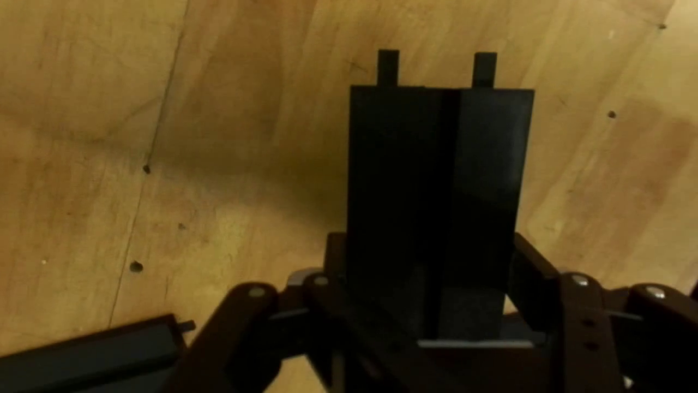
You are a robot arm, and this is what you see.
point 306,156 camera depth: 11.3in
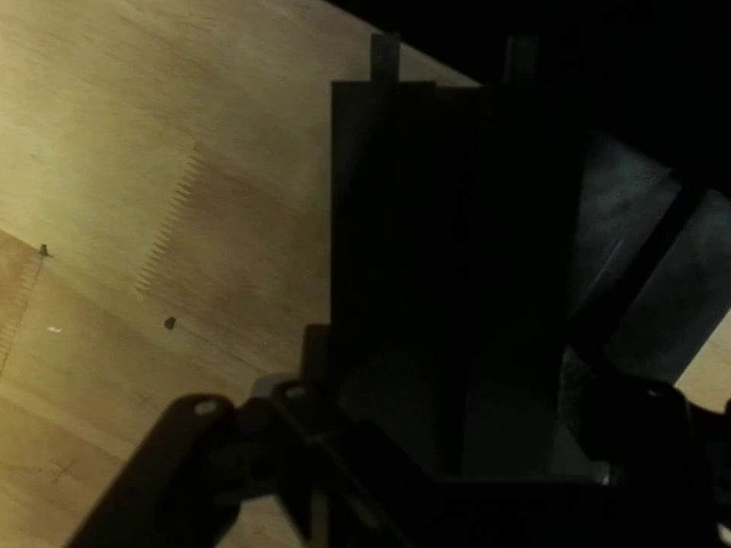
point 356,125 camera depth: 5.5in
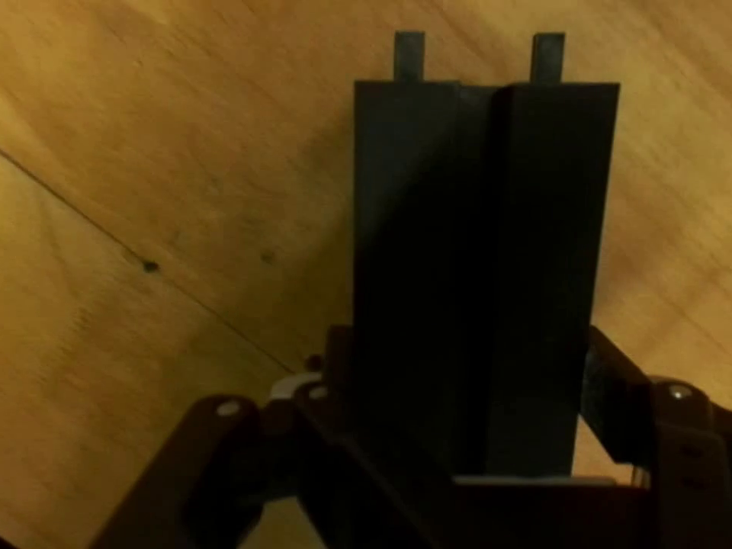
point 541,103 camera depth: 5.2in
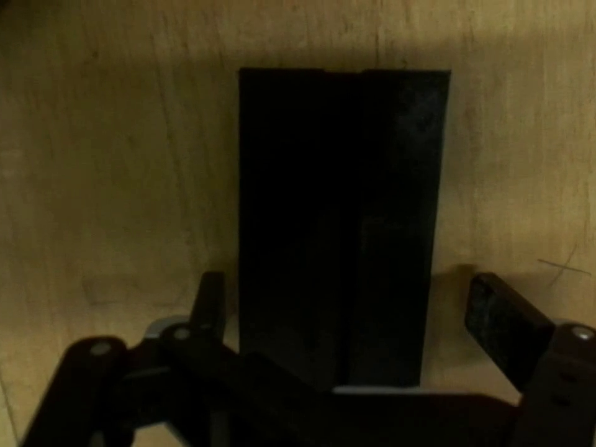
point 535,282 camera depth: 6.8in
